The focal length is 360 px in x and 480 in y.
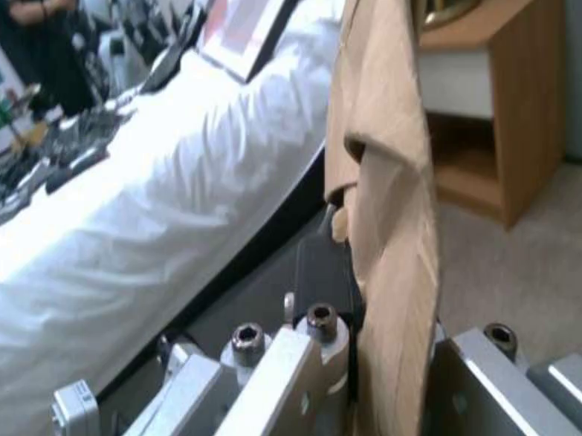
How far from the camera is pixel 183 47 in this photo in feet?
6.24

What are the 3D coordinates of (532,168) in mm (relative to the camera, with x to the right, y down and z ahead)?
(752, -115, 1073)

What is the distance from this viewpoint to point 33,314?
2.919 feet

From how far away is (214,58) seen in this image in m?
1.53

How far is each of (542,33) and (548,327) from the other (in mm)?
617

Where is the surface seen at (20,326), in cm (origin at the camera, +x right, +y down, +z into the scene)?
(-62.4, 19.0, 87.7)

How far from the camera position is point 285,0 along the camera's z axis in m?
1.08

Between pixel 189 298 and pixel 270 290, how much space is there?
0.809 feet

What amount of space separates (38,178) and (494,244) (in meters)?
1.60

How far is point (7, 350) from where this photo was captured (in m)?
0.86

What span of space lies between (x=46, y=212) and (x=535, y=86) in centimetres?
142.0

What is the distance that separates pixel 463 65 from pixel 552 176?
46.4 centimetres

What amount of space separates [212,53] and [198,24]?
1.698 ft

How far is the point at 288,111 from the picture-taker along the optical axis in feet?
3.43

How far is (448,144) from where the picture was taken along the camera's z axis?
1.43m

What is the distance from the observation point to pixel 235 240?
3.457 ft

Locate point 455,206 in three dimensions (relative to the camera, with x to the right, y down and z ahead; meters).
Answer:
(0.592, -0.030, 1.263)

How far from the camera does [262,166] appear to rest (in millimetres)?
1027
